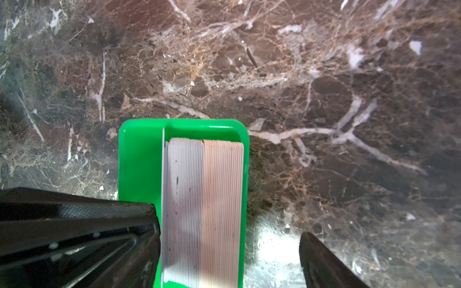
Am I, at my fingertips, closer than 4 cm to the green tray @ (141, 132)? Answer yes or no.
no
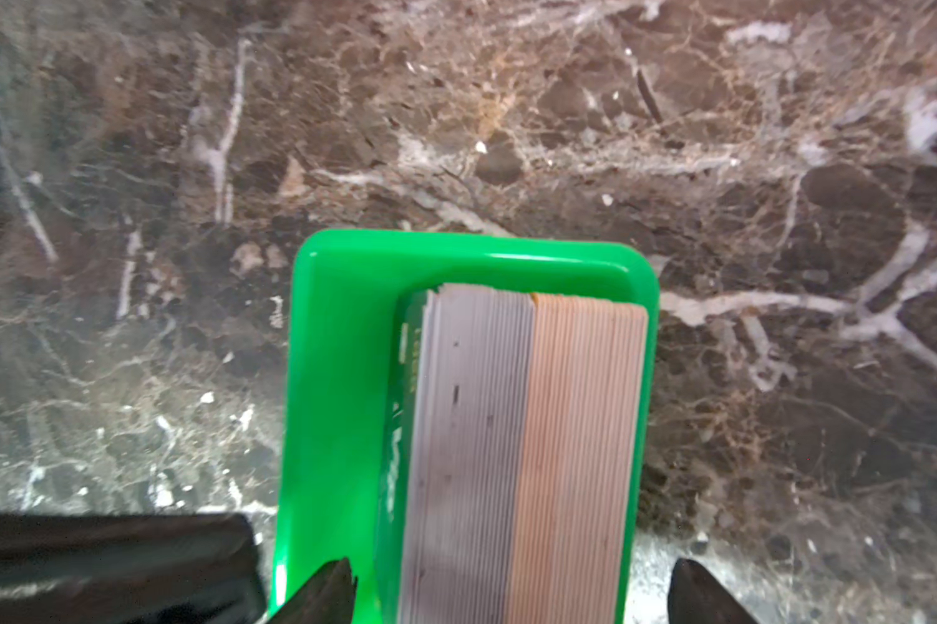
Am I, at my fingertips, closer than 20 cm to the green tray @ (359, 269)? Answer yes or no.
yes
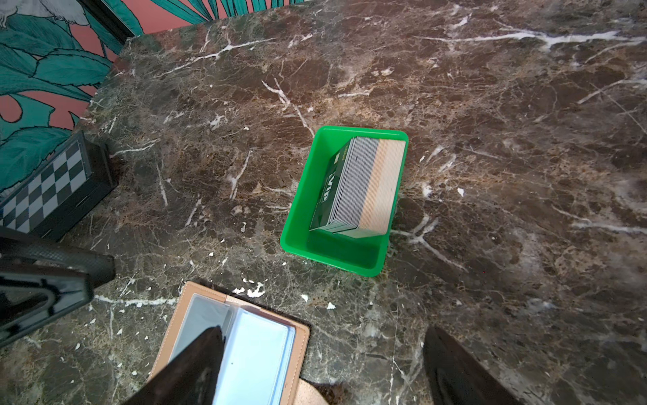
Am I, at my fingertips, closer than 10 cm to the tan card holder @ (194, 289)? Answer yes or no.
no
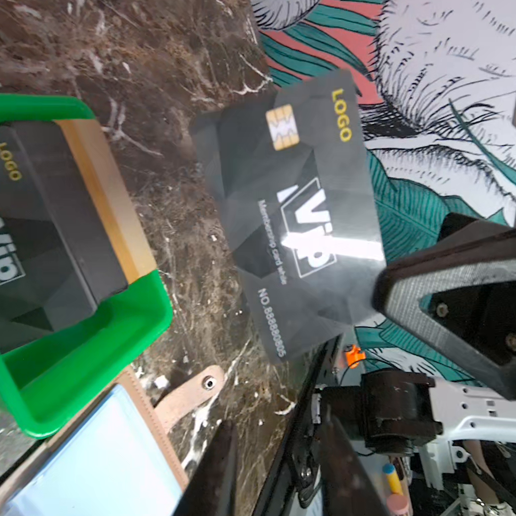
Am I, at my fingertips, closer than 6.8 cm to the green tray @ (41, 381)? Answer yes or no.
no
